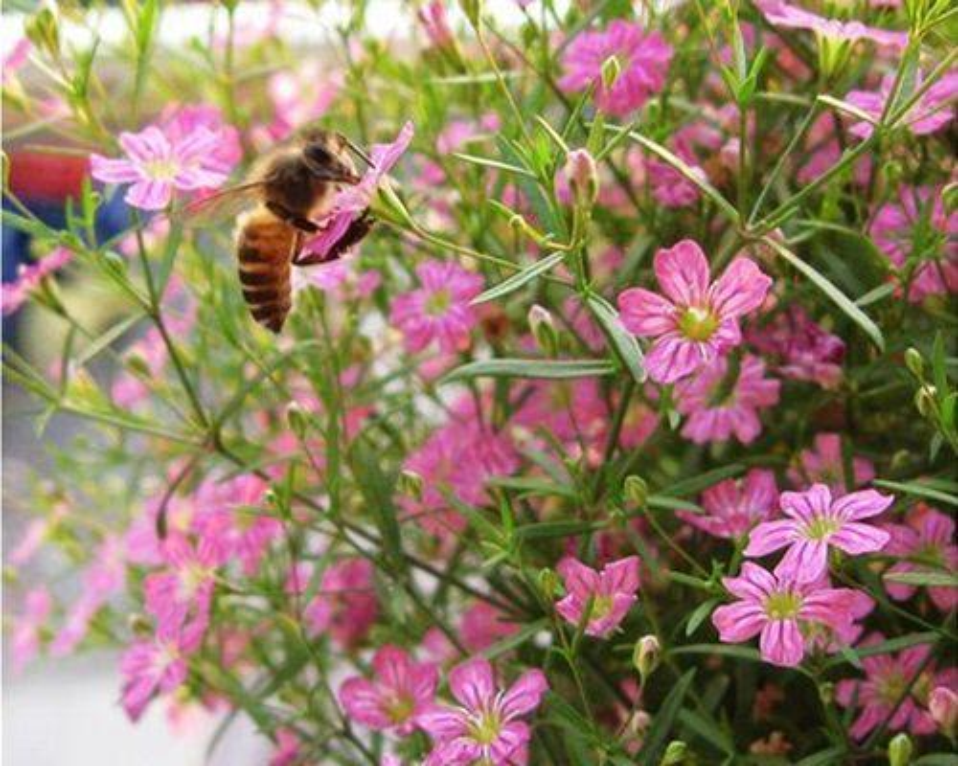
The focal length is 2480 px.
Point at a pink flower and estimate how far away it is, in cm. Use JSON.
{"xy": [690, 311], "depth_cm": 15.2}
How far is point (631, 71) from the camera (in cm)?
17.7
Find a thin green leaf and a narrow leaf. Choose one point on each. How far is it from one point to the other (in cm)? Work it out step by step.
Thin green leaf: pixel (531, 368), depth ≈ 16.3 cm
Narrow leaf: pixel (520, 278), depth ≈ 15.0 cm
Offset across the image ≈ 0.5 cm
Depth offset = 16.3 - 15.0 = 1.3 cm
Distance = √(offset across the image² + depth offset²) = √(0.5² + 1.3²) = 1.4 cm
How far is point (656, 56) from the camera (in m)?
0.177
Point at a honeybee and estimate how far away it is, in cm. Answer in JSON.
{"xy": [288, 217], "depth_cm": 16.9}
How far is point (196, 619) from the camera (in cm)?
18.6
